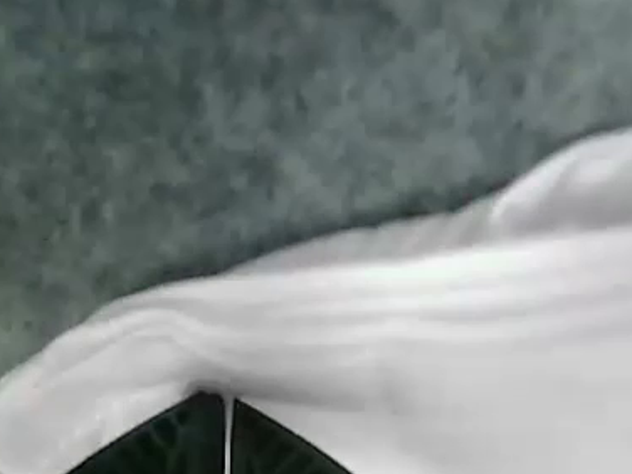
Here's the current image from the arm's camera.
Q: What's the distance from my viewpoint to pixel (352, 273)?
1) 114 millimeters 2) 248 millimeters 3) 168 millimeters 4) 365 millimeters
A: 1)
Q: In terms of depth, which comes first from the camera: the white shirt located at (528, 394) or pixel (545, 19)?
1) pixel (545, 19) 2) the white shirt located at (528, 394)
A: 1)
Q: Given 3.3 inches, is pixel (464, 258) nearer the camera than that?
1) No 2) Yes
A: 1)
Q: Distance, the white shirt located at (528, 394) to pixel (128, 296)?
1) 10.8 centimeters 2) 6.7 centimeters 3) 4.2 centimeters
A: 2)
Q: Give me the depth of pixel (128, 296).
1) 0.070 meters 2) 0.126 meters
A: 2)
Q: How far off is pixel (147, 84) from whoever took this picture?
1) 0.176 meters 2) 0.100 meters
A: 2)
